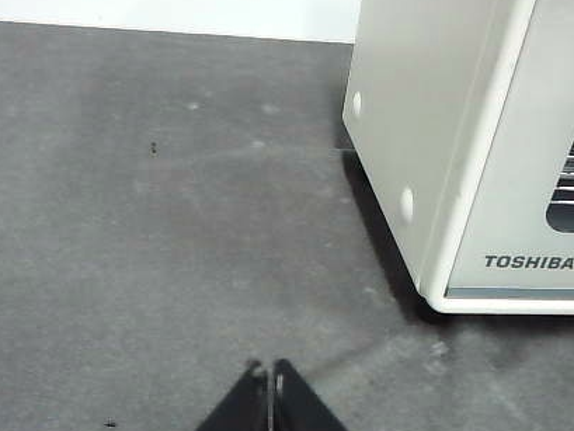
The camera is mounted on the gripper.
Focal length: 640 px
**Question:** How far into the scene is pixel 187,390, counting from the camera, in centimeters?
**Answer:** 26.8cm

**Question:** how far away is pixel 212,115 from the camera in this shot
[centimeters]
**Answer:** 51.5cm

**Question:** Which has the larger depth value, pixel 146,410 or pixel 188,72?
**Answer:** Pixel 188,72

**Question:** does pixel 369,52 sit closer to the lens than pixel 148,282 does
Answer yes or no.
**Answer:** No

